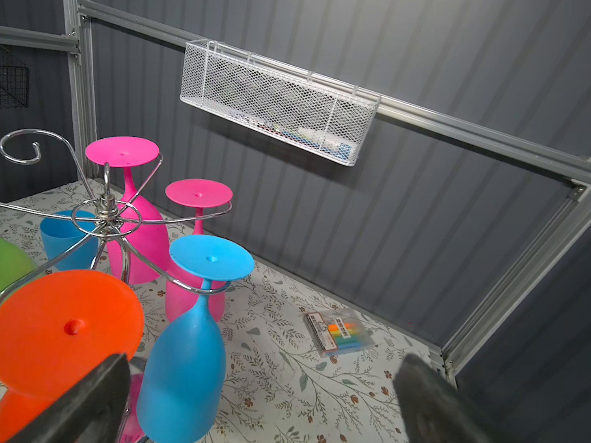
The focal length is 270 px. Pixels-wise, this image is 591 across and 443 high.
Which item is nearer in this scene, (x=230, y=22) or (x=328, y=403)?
(x=328, y=403)

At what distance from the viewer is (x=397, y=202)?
64.3 centimetres

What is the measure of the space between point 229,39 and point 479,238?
0.686 m

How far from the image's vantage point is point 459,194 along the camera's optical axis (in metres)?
0.603

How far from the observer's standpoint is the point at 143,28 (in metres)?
0.630

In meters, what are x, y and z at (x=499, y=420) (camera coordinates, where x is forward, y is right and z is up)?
(0.552, 0.363, -0.337)

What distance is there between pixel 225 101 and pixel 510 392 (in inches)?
29.10

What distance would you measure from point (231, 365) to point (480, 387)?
524 mm

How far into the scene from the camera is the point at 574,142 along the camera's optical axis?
0.523 metres

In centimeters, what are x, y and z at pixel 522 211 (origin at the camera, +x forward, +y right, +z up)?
(58.5, 43.3, 2.0)

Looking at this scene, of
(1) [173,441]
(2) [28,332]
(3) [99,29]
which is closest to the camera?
(2) [28,332]

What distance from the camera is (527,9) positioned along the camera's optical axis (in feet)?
1.538

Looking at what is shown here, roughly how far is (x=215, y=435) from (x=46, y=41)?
3.008 ft

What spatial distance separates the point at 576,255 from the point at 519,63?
32.2 centimetres

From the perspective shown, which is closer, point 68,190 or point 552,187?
point 552,187

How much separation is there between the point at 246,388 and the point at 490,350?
525 millimetres

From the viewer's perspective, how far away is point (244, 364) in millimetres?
512

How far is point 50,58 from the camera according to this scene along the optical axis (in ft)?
2.128

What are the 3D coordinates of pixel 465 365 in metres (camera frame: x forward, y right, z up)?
(0.706, 0.393, -0.316)

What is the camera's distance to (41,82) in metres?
0.649

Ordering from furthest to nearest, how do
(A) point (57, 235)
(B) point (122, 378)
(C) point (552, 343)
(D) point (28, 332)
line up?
(C) point (552, 343) → (A) point (57, 235) → (D) point (28, 332) → (B) point (122, 378)

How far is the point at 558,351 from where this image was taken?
496 mm

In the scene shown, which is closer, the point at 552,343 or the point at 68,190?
the point at 552,343
